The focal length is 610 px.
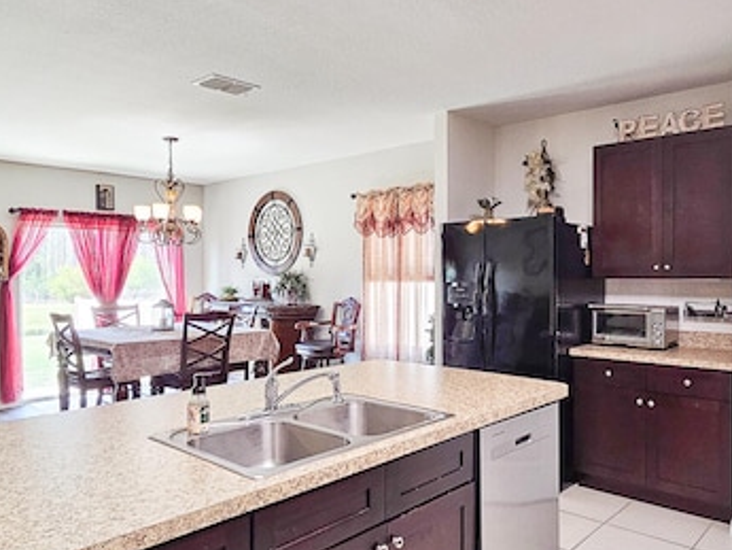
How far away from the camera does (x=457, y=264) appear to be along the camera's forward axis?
441 cm

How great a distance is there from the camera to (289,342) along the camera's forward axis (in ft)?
21.8

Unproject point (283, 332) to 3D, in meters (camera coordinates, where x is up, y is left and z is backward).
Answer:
(-0.66, 0.90, -6.64)

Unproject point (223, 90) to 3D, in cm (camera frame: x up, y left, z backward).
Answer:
(120, 94, -423)

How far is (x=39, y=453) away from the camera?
5.24ft

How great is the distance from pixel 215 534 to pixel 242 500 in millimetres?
88

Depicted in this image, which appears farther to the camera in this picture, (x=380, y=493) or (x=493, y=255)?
(x=493, y=255)

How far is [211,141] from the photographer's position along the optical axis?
228 inches

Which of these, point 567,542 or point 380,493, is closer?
point 380,493

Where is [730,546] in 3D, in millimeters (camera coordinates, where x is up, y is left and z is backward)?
(-1402, -1877, -2931)

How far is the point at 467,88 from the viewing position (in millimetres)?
4135

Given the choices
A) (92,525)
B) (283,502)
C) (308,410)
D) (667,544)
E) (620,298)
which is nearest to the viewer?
(92,525)

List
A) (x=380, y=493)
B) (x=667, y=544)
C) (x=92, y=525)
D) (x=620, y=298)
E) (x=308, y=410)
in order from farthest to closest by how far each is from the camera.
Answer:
1. (x=620, y=298)
2. (x=667, y=544)
3. (x=308, y=410)
4. (x=380, y=493)
5. (x=92, y=525)

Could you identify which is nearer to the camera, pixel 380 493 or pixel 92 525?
pixel 92 525

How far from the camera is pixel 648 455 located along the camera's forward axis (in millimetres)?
3503

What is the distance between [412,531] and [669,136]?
10.1 feet

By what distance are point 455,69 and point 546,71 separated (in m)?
0.55

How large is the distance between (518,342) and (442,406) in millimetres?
2011

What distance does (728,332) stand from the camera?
12.3 ft

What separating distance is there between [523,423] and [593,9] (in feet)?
6.55

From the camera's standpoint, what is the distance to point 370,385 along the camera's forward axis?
8.18 ft

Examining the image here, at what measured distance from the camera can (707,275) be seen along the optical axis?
3.57 m

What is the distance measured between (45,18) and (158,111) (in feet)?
5.43
